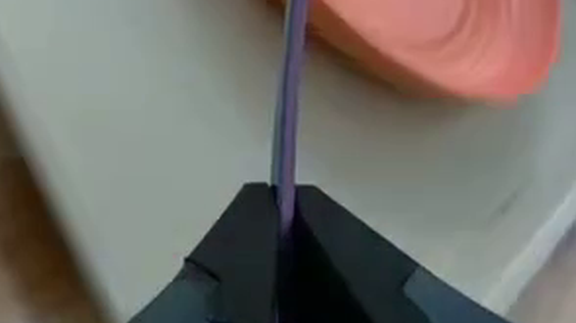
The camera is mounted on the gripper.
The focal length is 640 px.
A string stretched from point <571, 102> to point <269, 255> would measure 15.3 in.
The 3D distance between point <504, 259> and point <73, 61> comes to 8.7 in.
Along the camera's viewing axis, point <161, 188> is 8.0 in out.
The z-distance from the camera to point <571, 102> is 16.4 in.
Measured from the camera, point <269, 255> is 3.1 in away.
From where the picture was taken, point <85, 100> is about 7.7 in away.
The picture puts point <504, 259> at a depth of 12.3 in.
